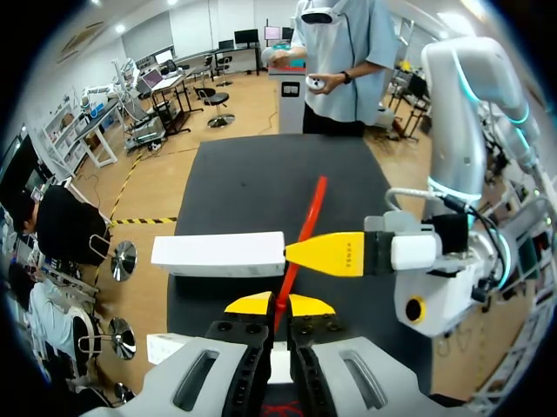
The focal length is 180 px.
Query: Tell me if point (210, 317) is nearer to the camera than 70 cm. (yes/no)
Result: Yes.
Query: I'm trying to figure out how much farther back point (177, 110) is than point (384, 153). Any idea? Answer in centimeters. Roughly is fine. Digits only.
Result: 31
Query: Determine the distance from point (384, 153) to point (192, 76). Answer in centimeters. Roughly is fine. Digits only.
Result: 469
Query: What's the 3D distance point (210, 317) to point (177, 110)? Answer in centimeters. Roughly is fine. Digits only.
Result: 305
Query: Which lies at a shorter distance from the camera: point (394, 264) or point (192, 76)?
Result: point (394, 264)
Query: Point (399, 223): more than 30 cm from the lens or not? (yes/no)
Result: No.
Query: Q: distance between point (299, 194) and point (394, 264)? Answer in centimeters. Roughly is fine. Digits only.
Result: 45
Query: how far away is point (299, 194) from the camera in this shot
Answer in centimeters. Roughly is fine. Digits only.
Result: 53
